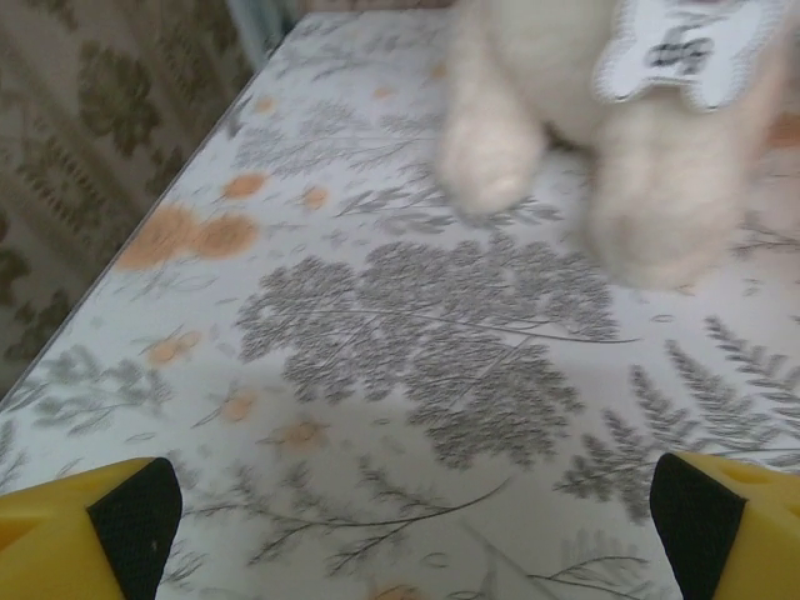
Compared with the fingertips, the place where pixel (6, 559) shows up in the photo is lower.
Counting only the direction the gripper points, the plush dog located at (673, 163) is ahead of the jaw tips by 105 millimeters.
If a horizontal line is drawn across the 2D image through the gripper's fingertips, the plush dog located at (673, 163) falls above it.
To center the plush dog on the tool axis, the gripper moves 93 millimeters right and 41 millimeters up.
